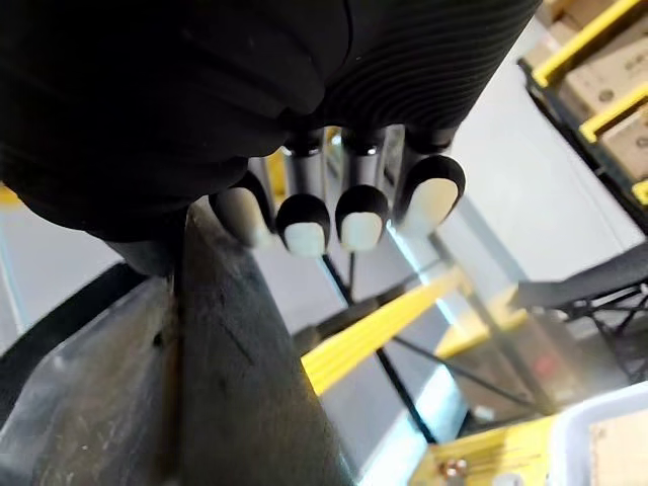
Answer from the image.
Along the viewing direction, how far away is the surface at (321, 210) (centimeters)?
11.1 centimetres

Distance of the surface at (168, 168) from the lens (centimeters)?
5.7 centimetres

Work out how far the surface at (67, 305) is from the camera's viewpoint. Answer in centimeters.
10.2 centimetres

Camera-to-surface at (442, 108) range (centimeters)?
8.3 centimetres

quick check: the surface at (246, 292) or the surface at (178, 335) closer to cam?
The surface at (178, 335)

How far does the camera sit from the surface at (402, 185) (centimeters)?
10.8 centimetres

